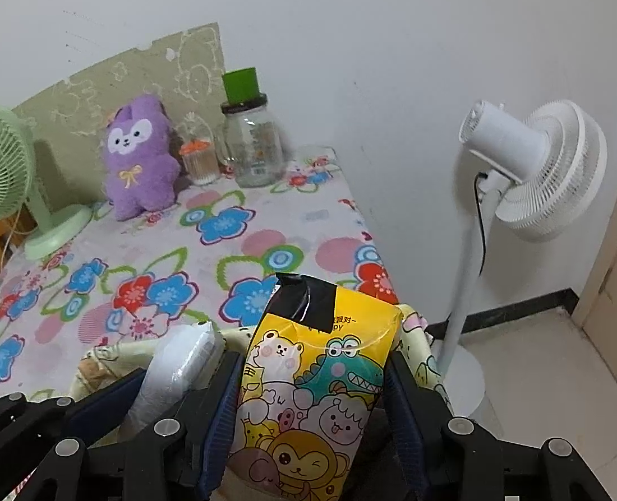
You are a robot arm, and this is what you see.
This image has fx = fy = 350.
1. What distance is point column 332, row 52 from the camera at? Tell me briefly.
Approximately 56.2 cm.
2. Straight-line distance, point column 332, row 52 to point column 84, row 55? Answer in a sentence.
They're about 48.2 cm apart.
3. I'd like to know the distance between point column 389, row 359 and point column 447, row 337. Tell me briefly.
Somewhere around 87.3 cm.
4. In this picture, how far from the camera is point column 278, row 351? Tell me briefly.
11.1 cm or so.
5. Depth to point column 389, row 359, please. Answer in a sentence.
The camera is 10.6 cm from point column 389, row 359.
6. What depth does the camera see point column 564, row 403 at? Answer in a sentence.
The camera is 80.6 cm from point column 564, row 403.
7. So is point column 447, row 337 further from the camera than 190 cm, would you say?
No.
